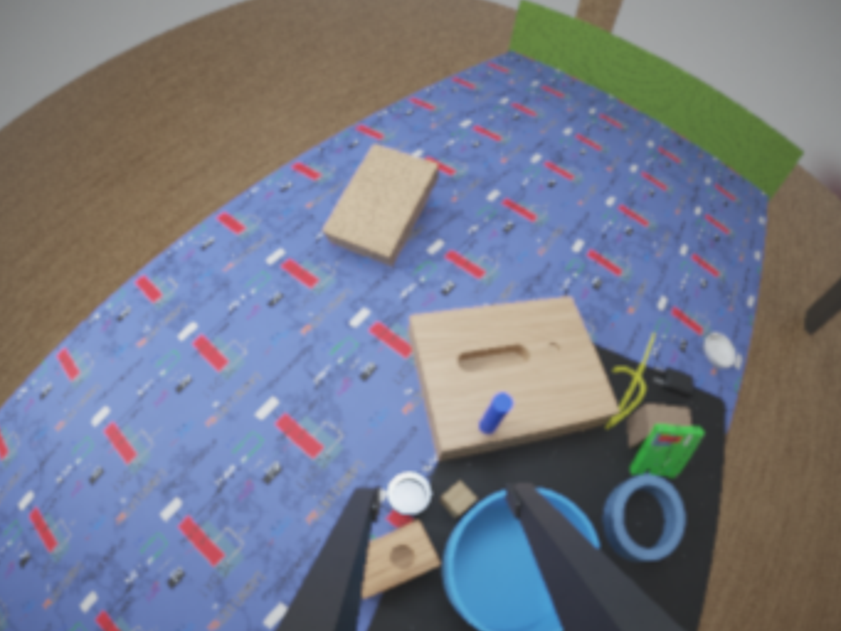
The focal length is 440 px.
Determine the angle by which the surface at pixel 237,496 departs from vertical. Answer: Around 90°
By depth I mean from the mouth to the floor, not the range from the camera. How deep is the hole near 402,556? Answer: Around 1.4cm
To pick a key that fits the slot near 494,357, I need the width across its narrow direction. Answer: Around 2.6cm
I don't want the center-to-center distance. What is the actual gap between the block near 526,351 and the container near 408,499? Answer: Around 3.1cm
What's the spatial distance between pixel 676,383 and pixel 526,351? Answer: Around 22.4cm
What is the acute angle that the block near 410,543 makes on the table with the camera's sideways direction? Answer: Around 26°
